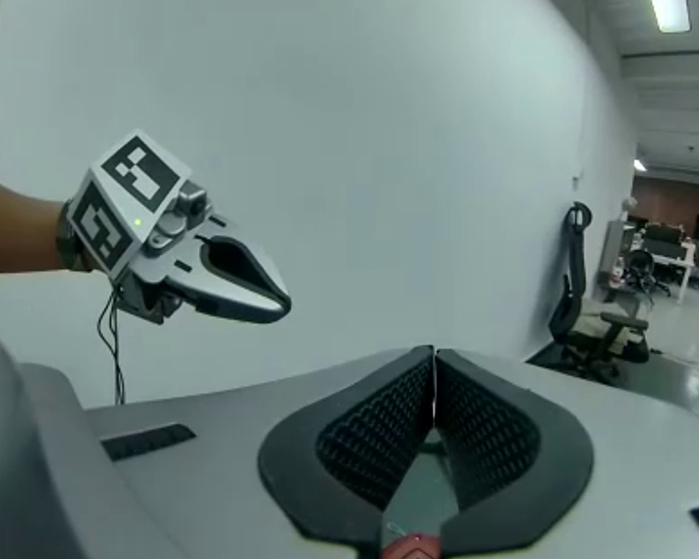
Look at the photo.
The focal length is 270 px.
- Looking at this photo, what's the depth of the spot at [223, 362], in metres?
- around 0.71 m
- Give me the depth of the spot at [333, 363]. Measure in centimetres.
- around 86 cm
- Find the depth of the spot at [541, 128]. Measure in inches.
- around 34 in
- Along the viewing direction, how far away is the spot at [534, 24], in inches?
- around 25 in
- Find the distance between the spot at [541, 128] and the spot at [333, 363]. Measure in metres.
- around 1.26 m
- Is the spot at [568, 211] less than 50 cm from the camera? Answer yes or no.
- no
